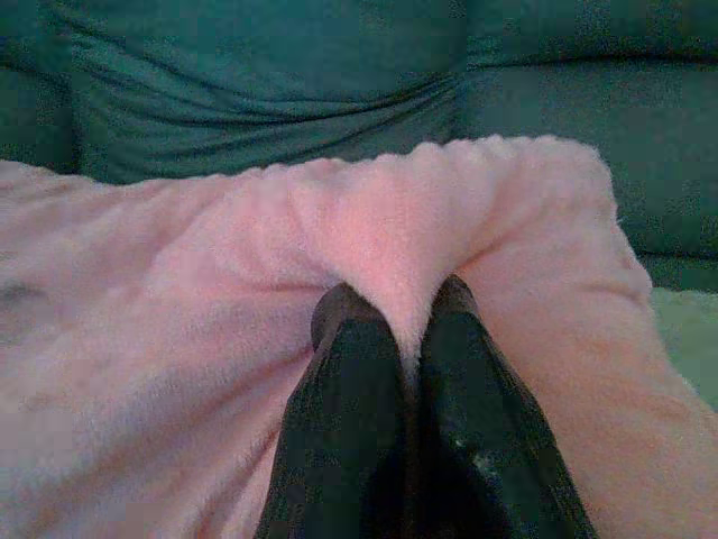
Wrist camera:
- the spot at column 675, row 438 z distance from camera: 8.3 cm
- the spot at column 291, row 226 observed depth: 10.5 cm
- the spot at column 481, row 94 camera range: 54.4 cm
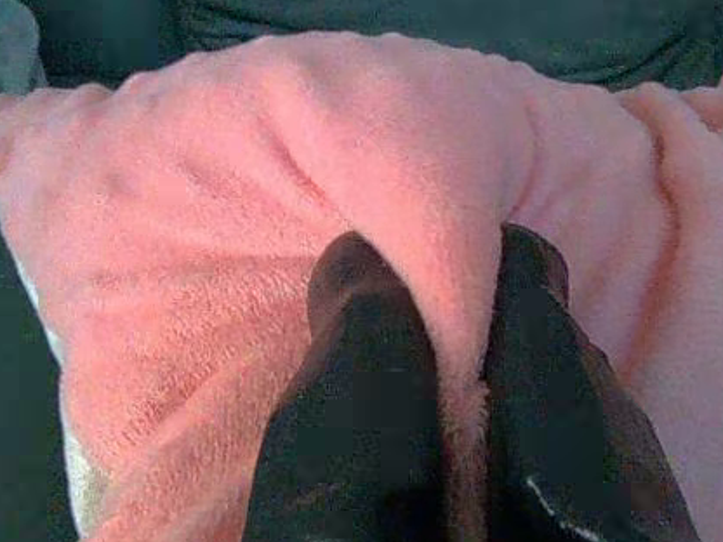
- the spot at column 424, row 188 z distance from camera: 8.6 cm
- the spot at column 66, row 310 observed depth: 12.9 cm
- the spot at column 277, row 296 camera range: 10.8 cm
